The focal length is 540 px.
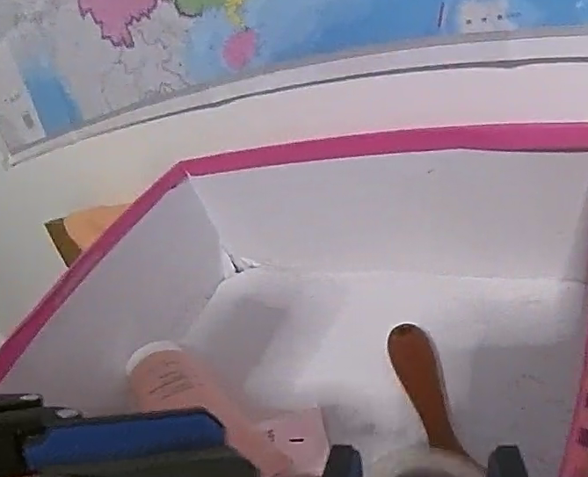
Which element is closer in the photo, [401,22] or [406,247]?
[401,22]

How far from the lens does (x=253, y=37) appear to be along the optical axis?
380mm

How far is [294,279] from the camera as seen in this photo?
1.306 feet

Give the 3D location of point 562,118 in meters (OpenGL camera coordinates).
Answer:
(0.153, 0.076, -0.286)

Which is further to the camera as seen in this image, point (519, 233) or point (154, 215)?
point (154, 215)

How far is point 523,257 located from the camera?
0.298 metres

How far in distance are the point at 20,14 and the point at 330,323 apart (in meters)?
0.498

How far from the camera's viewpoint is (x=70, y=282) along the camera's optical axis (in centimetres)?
31.7

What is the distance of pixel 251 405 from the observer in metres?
0.312

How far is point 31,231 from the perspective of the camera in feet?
2.648

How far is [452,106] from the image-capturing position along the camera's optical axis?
325 mm

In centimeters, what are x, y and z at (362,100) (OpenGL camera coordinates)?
(4.3, 9.5, -36.0)

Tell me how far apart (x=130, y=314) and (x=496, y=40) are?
286mm

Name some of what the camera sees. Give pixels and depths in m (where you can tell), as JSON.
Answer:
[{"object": "pink-edged box", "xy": [585, 338]}, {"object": "wooden brush", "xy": [423, 382], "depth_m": 0.259}]

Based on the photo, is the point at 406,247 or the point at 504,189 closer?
the point at 504,189

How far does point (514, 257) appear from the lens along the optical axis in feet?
0.988

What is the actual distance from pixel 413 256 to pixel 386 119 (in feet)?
0.315

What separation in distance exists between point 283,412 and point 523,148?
0.639 ft
